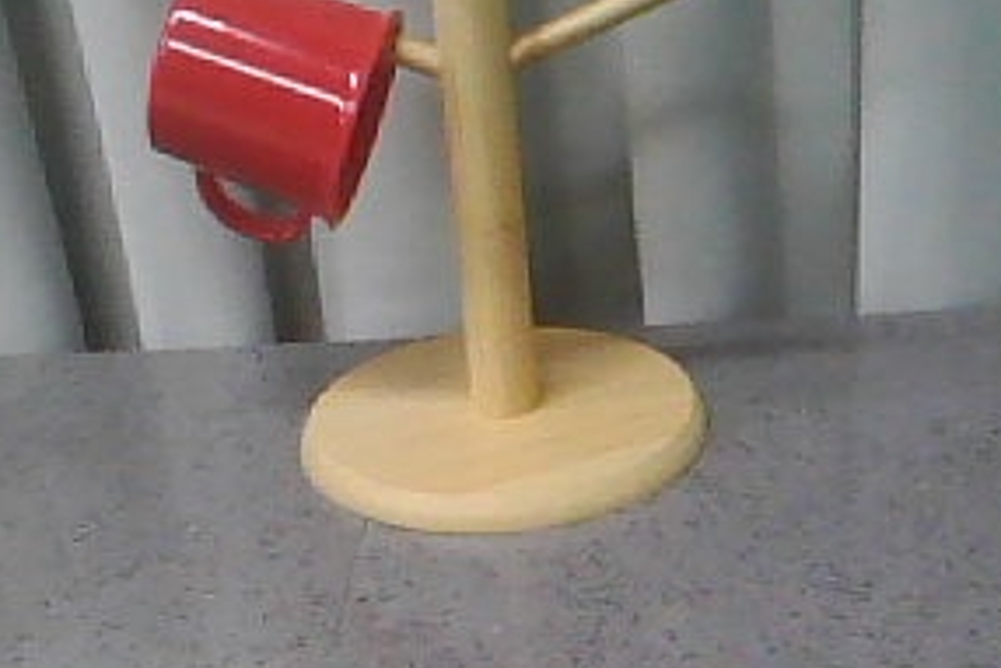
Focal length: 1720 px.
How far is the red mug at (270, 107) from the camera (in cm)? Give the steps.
Real span ≈ 7.3 cm
Edge pixels: (153, 71), (373, 140)
Span in pixels = √((373 − 153)² + (140 − 71)²) = 231 px
Distance from the camera = focal length × real span / span in pixels = 1720 × 7.3 / 231 = 54.4 cm
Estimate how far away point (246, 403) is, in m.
0.686
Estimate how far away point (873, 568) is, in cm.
54.5
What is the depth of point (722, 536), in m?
0.567
